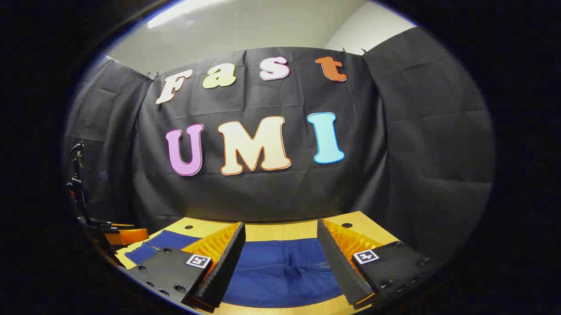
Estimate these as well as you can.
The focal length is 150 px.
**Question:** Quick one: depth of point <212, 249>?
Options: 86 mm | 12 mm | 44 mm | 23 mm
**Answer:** 86 mm

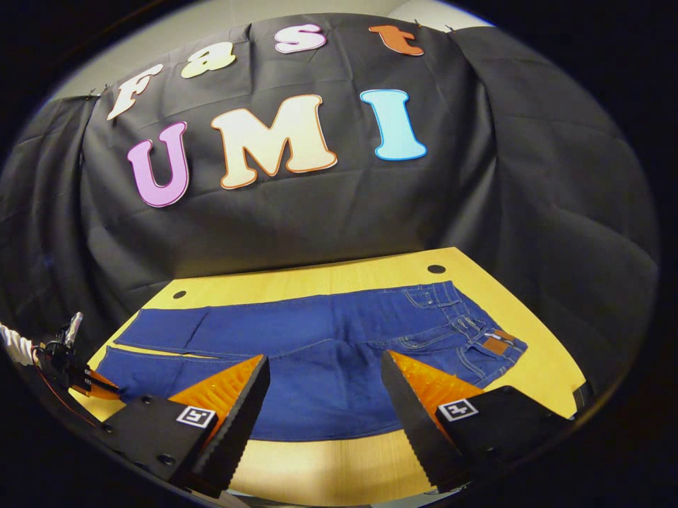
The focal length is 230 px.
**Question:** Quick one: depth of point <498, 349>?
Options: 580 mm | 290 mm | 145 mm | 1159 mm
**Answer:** 290 mm

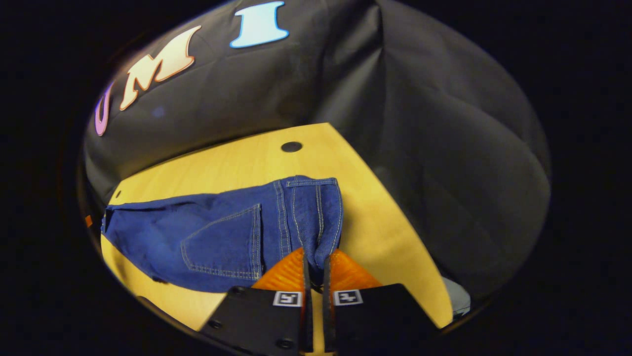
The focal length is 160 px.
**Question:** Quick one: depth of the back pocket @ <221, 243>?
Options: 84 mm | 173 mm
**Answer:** 173 mm

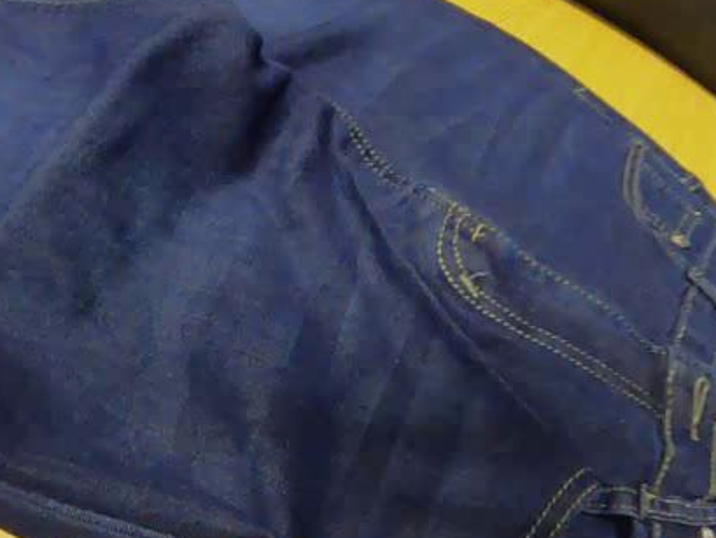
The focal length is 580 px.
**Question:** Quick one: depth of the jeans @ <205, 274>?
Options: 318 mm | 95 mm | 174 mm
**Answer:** 174 mm

